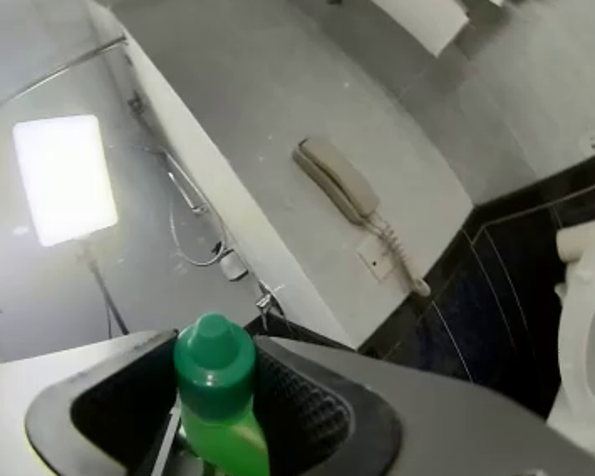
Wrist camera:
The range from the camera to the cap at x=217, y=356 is 4 inches.
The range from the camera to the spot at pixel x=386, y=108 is 28 inches.
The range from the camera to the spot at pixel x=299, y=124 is 24 inches.
